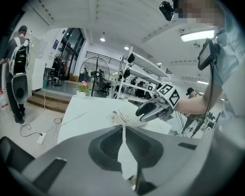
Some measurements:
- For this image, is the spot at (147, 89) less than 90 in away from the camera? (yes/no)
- Yes.
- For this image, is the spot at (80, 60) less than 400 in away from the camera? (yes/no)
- Yes.
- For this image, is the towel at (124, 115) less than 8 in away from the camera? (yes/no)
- No.
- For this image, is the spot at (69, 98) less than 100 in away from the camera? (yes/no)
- Yes.
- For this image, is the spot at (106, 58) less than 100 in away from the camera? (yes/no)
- No.
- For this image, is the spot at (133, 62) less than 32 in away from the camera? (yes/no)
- No.
